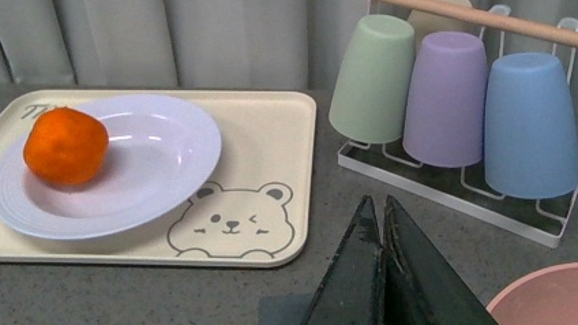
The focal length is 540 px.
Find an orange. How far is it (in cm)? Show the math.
Pixel: (66, 148)
Edges: (31, 133), (103, 162)
Apparent size = sqrt((103 - 31)^2 + (162 - 133)^2) = 78 px
Real size ≈ 7.1 cm
Distance from the camera = focal length * real size / apparent size = 540 * 7.1 / 78 = 49.2 cm
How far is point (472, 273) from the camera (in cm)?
45.9
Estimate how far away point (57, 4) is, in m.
0.700
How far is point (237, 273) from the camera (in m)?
0.461
